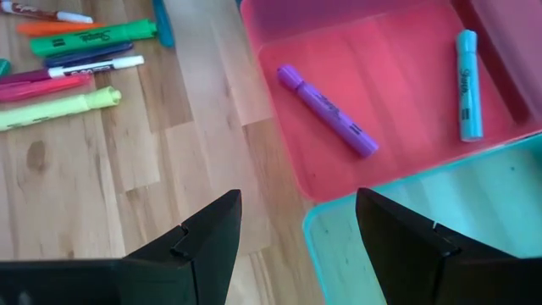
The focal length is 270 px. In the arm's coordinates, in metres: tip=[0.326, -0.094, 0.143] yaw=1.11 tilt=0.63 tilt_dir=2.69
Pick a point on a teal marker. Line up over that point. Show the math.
Teal marker: at (468, 83)
Spot straight below the gripper: (289, 216)
Gap right in the picture ≈ 0.181 m
Gap up in the picture ≈ 0.129 m
Picture right, in the arm's axes = (cos(yaw), sin(yaw)) = (cos(1.11), sin(1.11)) = (0.445, 0.896)
Picture up, in the arm's axes = (-sin(yaw), cos(yaw)) = (-0.896, 0.445)
Move = gap right · picture right + gap up · picture up = 0.181 · (0.445, 0.896) + 0.129 · (-0.896, 0.445) = (-0.035, 0.220) m
Target = tip + move = (0.326, -0.094) + (-0.035, 0.220) = (0.291, 0.126) m
Length of the move = √((-0.035)² + 0.220²) = 0.223 m
Lined up before the move (within 0.02 m)? 0.223 ≥ 0.02, so no
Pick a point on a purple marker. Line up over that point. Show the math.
Purple marker: at (329, 110)
Spot straight below the gripper: (289, 216)
Gap right in the picture ≈ 0.038 m
Gap up in the picture ≈ 0.098 m
Picture right, in the arm's axes = (cos(yaw), sin(yaw)) = (cos(1.11), sin(1.11)) = (0.445, 0.896)
Picture up, in the arm's axes = (-sin(yaw), cos(yaw)) = (-0.896, 0.445)
Move = gap right · picture right + gap up · picture up = 0.038 · (0.445, 0.896) + 0.098 · (-0.896, 0.445) = (-0.071, 0.078) m
Target = tip + move = (0.326, -0.094) + (-0.071, 0.078) = (0.255, -0.016) m
Length of the move = √((-0.071)² + 0.078²) = 0.105 m
Lined up before the move (within 0.02 m)? 0.105 ≥ 0.02, so no
